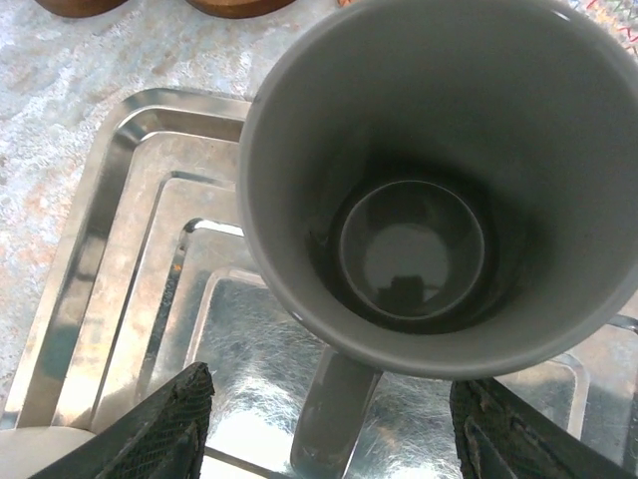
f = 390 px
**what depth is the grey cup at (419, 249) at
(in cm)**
about 18.0 cm

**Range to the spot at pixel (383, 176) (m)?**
about 0.174 m

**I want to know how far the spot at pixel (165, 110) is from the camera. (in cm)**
about 21.2 cm

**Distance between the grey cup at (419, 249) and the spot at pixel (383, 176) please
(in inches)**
about 1.5 in

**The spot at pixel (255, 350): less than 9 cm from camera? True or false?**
false

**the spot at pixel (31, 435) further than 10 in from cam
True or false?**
false

